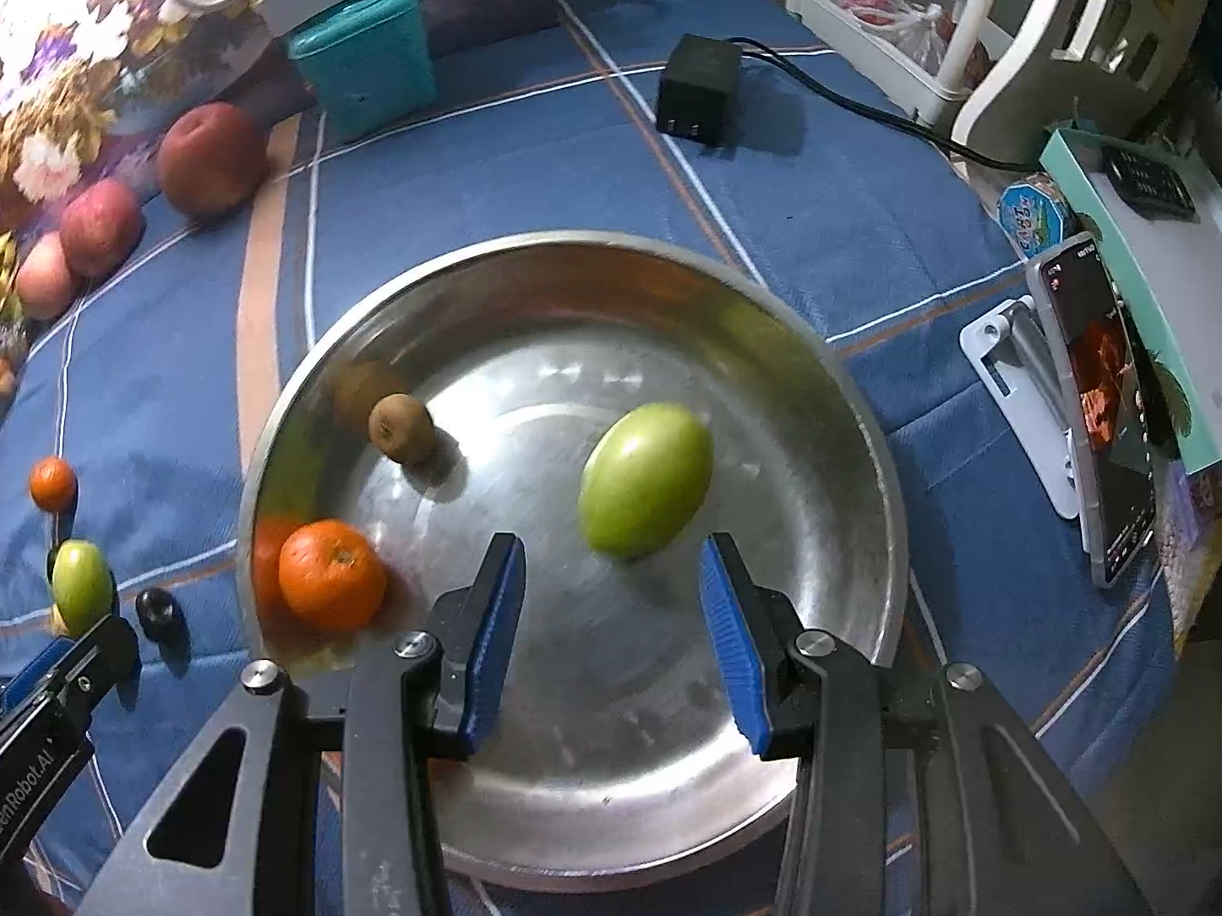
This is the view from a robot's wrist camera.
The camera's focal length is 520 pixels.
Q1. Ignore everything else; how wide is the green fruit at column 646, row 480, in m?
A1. About 0.040 metres, judging by the image.

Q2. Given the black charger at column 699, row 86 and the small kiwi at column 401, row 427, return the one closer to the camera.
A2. The small kiwi is closer to the camera.

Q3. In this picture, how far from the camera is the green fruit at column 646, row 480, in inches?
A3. The camera is 6.3 inches from the green fruit at column 646, row 480.

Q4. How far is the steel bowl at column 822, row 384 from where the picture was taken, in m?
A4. About 0.174 metres.

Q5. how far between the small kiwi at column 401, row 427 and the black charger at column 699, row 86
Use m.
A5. It comes to 0.216 metres.

